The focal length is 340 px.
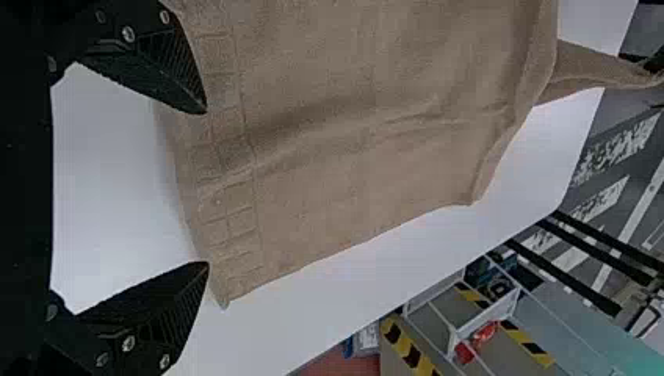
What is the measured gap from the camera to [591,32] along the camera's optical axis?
54.6 centimetres

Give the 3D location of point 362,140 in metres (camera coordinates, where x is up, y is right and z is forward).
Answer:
(0.053, 0.029, 0.392)

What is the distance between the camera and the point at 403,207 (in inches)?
19.26

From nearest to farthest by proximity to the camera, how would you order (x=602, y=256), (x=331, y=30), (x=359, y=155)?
1. (x=331, y=30)
2. (x=359, y=155)
3. (x=602, y=256)

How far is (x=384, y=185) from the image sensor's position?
1.465 feet

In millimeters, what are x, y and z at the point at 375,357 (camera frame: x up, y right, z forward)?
(-1290, 285, 2547)

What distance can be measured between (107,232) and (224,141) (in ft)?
0.424

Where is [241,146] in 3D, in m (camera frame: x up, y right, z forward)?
(0.038, -0.090, 0.320)

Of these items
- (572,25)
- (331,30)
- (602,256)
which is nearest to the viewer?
(331,30)

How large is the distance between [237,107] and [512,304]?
2274mm

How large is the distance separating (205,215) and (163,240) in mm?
47

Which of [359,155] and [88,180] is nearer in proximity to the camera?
[88,180]

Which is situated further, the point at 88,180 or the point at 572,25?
the point at 572,25

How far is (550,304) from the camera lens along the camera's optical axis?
2381 millimetres

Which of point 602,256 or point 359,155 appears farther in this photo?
point 602,256

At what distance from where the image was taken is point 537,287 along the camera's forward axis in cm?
250.0

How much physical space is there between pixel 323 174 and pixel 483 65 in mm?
250

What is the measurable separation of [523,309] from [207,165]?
2564mm

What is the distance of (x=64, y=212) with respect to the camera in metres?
0.272

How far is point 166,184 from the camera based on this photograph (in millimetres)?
304

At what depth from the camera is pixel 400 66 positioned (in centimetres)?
38.0

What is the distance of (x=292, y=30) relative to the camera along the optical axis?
0.301 metres

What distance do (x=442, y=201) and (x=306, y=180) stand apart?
25.3cm
